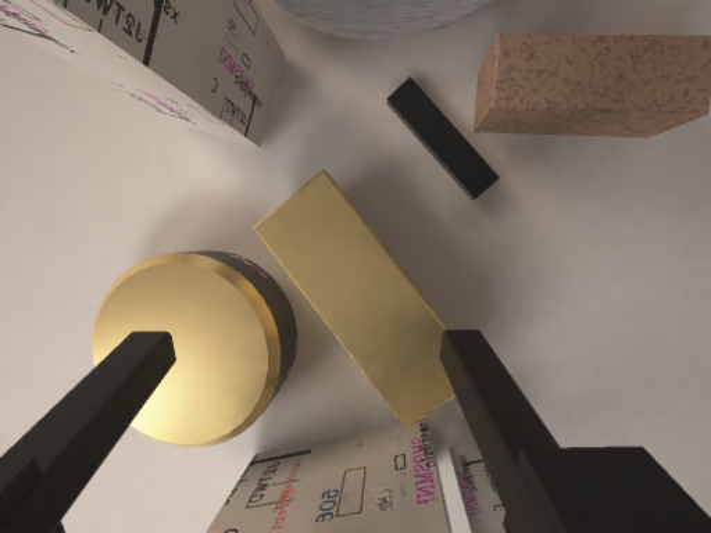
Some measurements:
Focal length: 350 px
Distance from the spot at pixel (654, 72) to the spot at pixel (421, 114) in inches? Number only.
3.3
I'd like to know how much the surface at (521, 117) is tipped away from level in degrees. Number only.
90
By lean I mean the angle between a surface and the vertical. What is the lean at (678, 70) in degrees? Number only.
90
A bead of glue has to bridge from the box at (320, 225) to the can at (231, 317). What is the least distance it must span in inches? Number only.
0.7
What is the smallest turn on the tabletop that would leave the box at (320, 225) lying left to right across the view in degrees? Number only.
53
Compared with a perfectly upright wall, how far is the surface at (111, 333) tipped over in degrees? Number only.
90
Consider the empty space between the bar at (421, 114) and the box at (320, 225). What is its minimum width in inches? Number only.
1.6
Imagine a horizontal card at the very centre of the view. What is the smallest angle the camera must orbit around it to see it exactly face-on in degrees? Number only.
7
